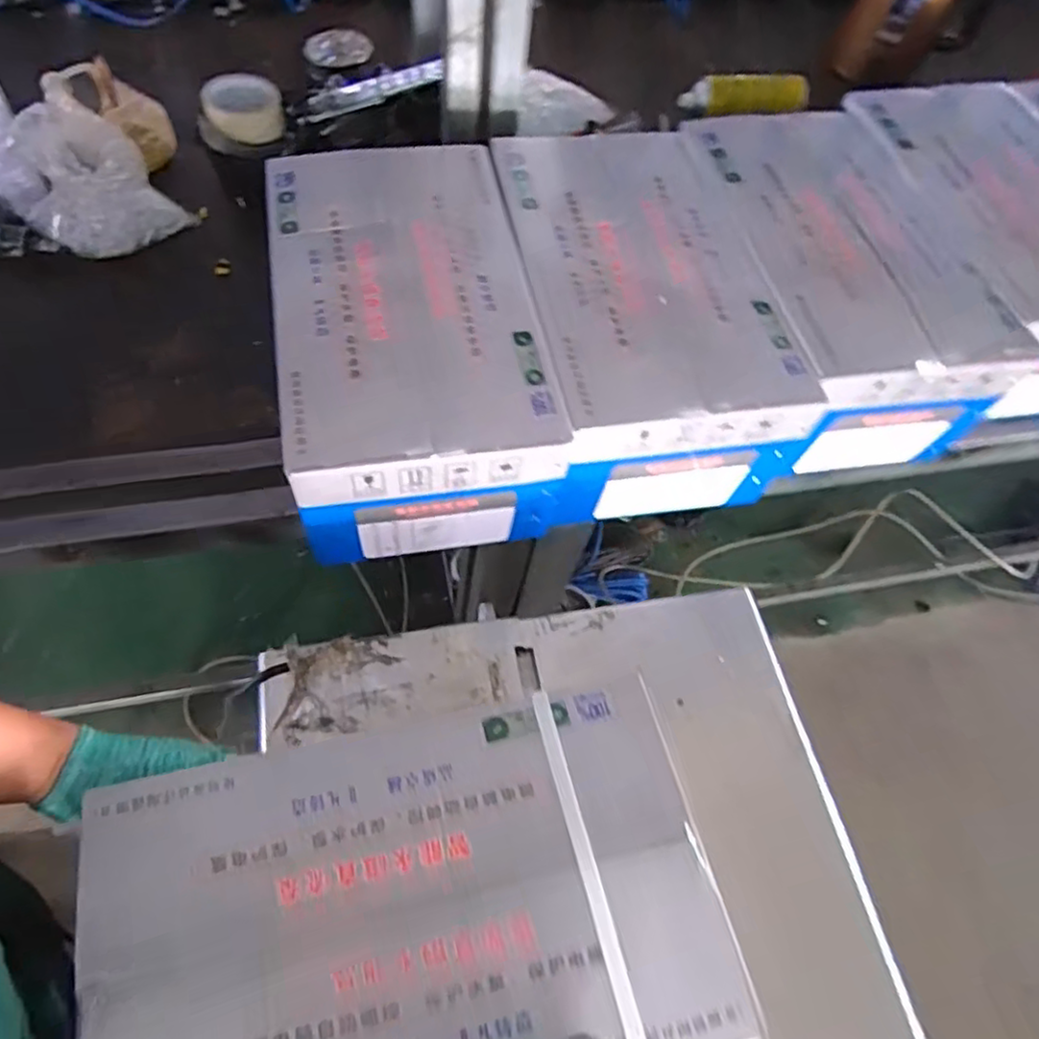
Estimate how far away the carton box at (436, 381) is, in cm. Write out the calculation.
Endpoints: (418, 147), (418, 554)
Physical size ≈ 41.1 cm
Size in pixels = 554 - 147 = 407 px
Focal length ≈ 670 px
Distance = focal length × physical size / size in pixels = 670 × 41.1 / 407 = 67.7 cm
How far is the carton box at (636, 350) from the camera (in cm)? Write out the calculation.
Endpoints: (631, 133), (699, 509)
Physical size ≈ 40.5 cm
Size in pixels = √((699 - 631)² + (509 - 133)²) = 382 px
Distance = focal length × physical size / size in pixels = 670 × 40.5 / 382 = 71.0 cm
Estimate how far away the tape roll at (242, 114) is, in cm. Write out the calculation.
Endpoints: (199, 116), (285, 116)
Physical size ≈ 10.9 cm
Size in pixels = 285 - 199 = 86 px
Distance = focal length × physical size / size in pixels = 670 × 10.9 / 86 = 84.9 cm
